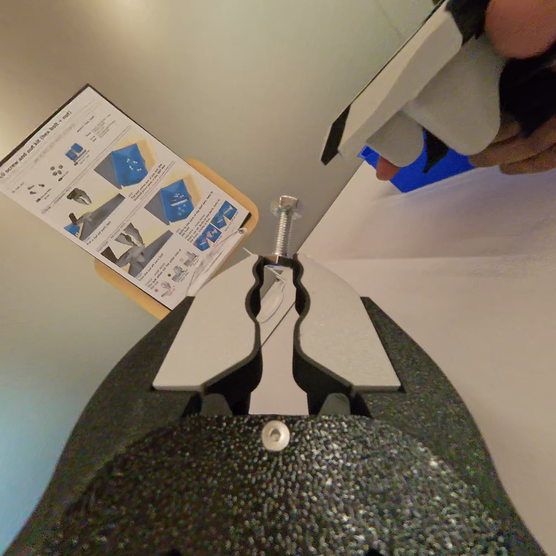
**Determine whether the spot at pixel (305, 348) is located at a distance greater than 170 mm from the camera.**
nope

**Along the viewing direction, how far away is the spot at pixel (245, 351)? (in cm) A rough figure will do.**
7 cm

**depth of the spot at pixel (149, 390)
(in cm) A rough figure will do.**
6 cm

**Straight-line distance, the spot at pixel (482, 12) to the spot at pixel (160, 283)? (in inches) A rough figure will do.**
21 in

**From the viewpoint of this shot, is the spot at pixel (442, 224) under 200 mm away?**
nope

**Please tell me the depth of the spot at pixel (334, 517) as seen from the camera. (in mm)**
40 mm

